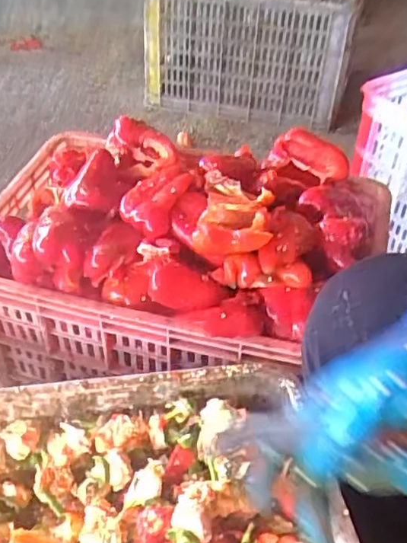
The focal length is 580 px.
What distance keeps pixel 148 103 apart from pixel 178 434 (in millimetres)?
1196

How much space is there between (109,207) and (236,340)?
247mm

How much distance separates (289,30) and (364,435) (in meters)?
1.33

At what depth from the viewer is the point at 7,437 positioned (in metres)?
0.56

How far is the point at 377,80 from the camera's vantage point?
3.572 feet

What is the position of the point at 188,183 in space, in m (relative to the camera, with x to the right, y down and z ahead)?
(-0.019, -0.105, 0.712)

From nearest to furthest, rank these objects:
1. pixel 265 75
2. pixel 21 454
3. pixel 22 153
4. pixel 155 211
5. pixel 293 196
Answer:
pixel 21 454
pixel 155 211
pixel 293 196
pixel 22 153
pixel 265 75

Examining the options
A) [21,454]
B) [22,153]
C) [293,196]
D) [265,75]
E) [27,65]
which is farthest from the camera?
[27,65]

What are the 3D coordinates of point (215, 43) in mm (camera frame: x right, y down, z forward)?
(28, -586, 1573)

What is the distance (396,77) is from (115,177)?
0.61 metres

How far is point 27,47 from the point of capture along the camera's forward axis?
176.2 cm

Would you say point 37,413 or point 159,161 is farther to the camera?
point 159,161

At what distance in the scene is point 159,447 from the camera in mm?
570

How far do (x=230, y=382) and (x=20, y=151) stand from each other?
969mm

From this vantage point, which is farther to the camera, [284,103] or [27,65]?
[27,65]

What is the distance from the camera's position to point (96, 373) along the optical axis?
0.71 metres

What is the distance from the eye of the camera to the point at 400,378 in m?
0.33

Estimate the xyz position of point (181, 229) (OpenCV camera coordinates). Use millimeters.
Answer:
(-26, -47, 672)

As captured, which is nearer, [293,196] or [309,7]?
[293,196]

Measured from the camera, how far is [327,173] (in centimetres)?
80.2

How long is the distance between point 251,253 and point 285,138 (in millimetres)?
214

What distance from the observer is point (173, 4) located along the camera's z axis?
1.56 meters

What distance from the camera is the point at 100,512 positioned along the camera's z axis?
0.49 m
